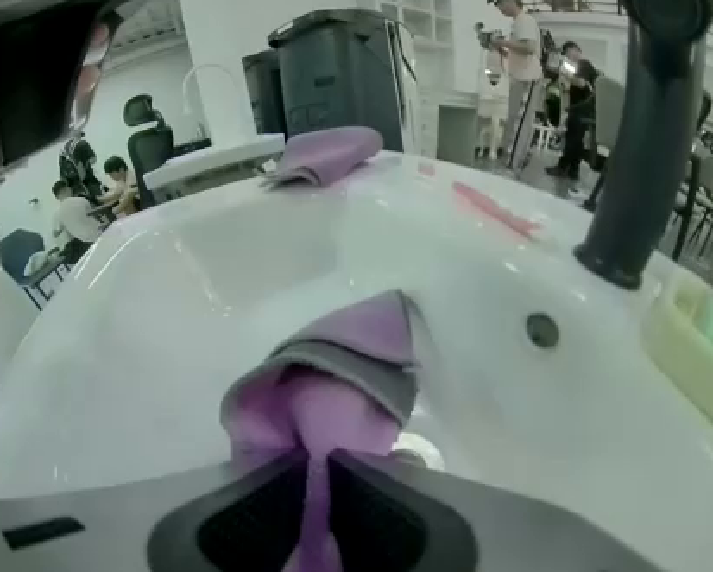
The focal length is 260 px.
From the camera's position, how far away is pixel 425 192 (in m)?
0.226

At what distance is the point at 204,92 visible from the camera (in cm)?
114.3

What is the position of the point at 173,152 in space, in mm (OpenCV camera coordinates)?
(-1176, -928, 1410)

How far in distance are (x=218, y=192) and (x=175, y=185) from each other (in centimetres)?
61.6

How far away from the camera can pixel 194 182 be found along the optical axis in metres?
0.742

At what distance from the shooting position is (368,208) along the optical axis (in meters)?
0.238

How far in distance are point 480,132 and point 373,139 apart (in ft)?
10.828

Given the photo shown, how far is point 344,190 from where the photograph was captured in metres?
0.260

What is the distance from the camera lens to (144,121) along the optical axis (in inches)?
42.05

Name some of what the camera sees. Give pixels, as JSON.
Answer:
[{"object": "purple towel", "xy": [328, 375]}, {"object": "black faucet", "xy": [648, 83]}]

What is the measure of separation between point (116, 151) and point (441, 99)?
4457 mm

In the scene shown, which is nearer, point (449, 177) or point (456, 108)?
point (449, 177)

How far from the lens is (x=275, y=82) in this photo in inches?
55.91

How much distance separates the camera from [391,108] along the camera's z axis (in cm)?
120.0

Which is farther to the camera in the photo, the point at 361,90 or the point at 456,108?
the point at 456,108

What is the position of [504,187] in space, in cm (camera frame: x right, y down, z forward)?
(13.8, -9.3, 22.6)

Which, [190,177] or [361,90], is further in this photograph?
[361,90]

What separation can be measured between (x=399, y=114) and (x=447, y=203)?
4.404 feet
